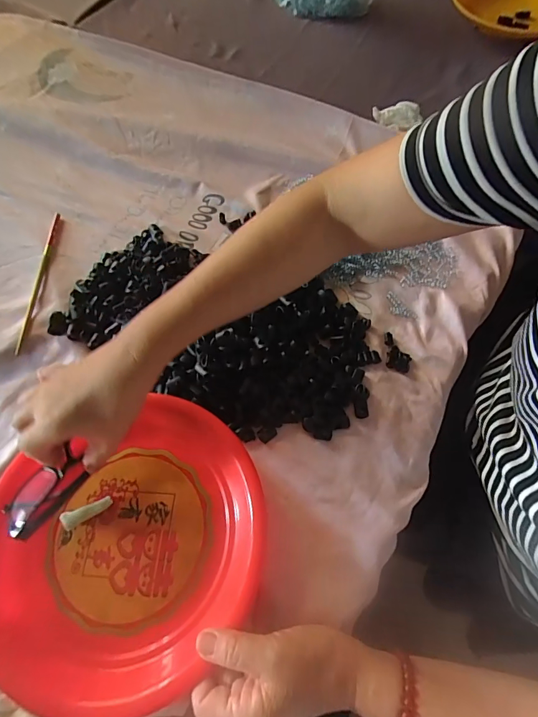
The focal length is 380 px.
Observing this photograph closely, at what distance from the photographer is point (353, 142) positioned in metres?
0.603

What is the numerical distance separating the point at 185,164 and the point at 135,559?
20.93 inches

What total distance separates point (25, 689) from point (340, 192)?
18.26 inches

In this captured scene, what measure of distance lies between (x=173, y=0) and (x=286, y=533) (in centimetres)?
108.1

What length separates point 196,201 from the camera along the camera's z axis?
21.75 inches

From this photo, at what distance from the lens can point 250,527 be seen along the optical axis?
35.4 cm

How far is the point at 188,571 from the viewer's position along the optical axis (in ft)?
1.144

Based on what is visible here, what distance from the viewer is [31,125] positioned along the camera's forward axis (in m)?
0.579

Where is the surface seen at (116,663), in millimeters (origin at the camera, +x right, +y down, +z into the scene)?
(-126, 252, 317)

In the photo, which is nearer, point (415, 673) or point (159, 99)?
point (415, 673)

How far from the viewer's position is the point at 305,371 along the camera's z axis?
0.427 meters

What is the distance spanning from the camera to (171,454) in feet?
1.290

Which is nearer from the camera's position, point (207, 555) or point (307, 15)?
point (207, 555)

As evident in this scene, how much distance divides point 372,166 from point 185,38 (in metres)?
0.680

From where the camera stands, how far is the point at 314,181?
33.0cm

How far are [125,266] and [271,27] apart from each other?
0.700 metres

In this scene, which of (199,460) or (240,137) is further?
(240,137)

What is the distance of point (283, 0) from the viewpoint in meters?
0.740

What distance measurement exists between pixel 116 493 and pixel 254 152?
503 millimetres

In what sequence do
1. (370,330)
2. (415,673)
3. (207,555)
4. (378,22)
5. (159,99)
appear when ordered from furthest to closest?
(378,22), (159,99), (370,330), (207,555), (415,673)

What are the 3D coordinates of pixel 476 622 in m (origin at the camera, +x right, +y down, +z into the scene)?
(0.303, 0.387, 0.562)

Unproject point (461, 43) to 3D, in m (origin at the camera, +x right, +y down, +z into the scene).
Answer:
(0.377, -0.617, 0.741)

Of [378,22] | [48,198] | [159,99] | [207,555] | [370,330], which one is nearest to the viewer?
[207,555]
